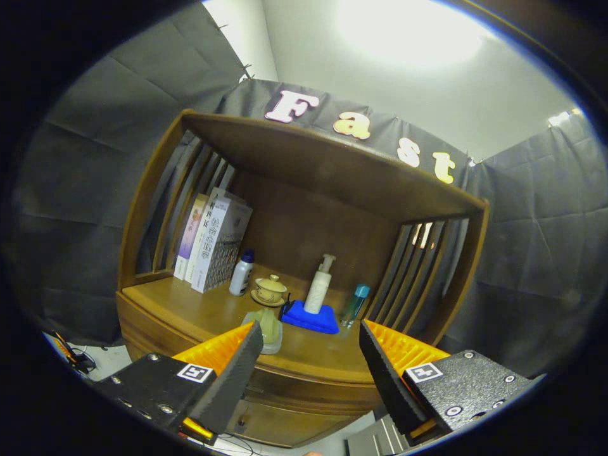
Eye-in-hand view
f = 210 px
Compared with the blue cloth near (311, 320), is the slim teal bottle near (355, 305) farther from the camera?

yes

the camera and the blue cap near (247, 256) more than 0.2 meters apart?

yes

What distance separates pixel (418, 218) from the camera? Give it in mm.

477

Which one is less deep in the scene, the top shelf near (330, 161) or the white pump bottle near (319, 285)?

top shelf

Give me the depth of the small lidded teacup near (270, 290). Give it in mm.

454

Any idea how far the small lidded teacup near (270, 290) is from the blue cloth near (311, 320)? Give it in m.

0.122

